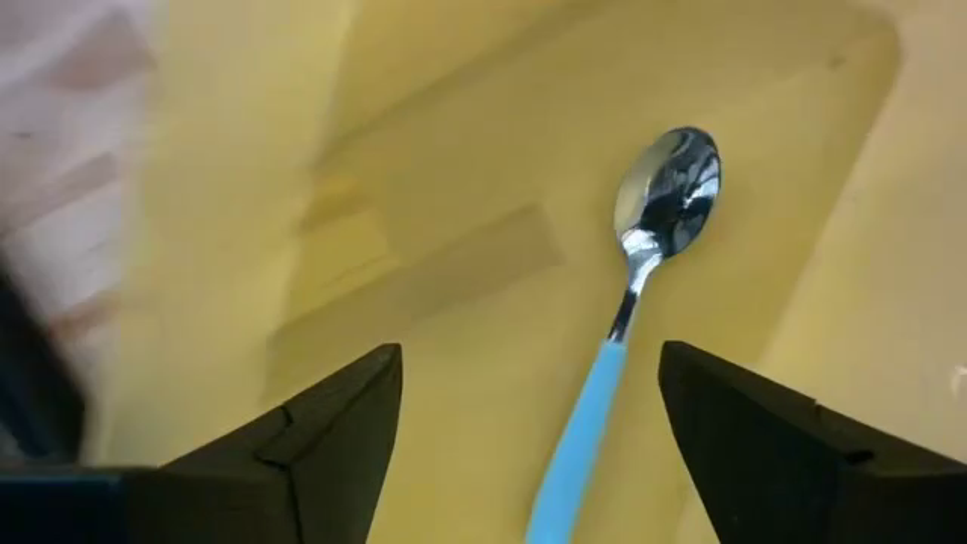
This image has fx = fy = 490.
the blue-handled spoon at pixel x=605, y=374 side relative to gripper (left/right) = right
the blue-handled spoon at pixel x=605, y=374 vert. offset from the tool axis, wrist cam = down 1.3 in
approach-axis distance from the gripper tips to the blue-handled spoon at pixel x=605, y=374 = 2.0 in
